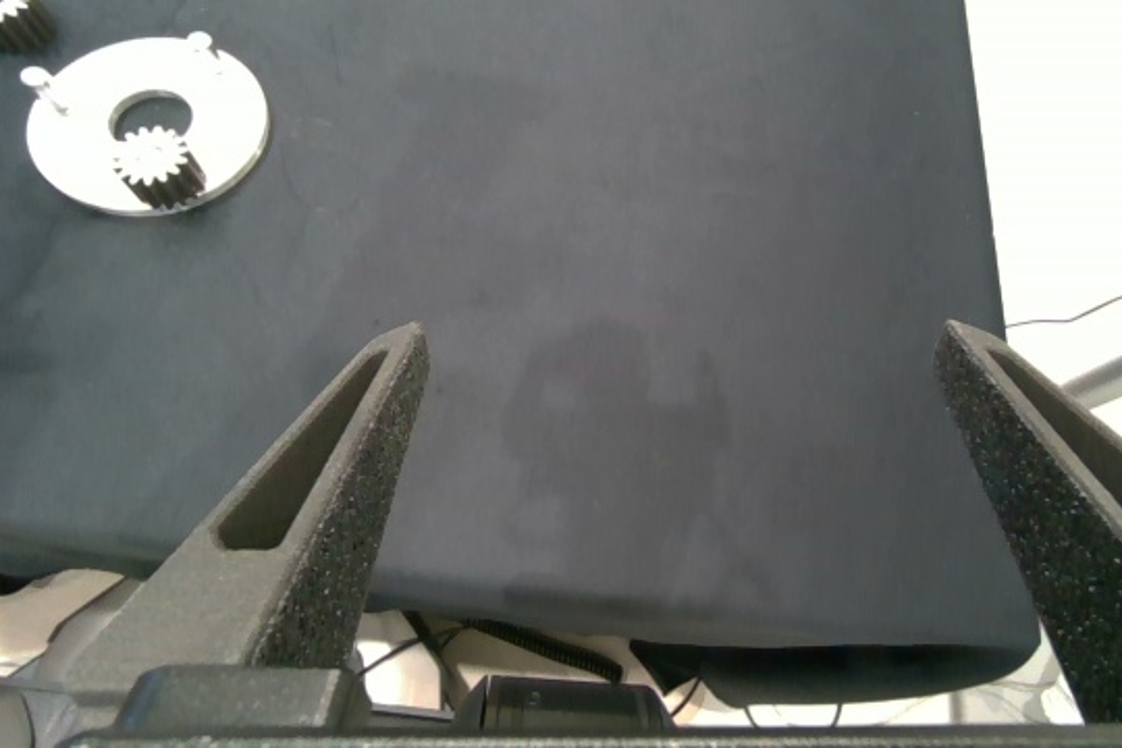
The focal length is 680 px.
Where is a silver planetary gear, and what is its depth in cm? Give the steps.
Location: (156, 165)
Opposite edges: (127, 186), (187, 149)
Size in pixels = √((187 − 127)² + (186 − 149)²) = 70 px
Actual size ≈ 3.8 cm
Depth = focal length × actual size / size in pixels = 680 × 3.8 / 70 = 36.9 cm
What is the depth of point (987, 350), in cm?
11.2
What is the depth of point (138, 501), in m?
0.355
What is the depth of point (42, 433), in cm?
36.1
